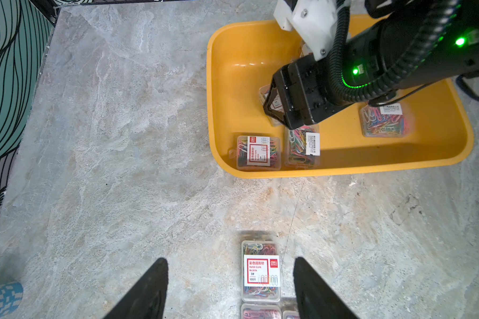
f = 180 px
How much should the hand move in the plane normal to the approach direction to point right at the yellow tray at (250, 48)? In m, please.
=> right: 0.037 / up: 0.116
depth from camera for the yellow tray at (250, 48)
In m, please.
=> 0.328
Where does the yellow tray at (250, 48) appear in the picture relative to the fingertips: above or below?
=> Above.
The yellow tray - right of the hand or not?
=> Yes.
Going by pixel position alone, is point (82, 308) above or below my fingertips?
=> Below.
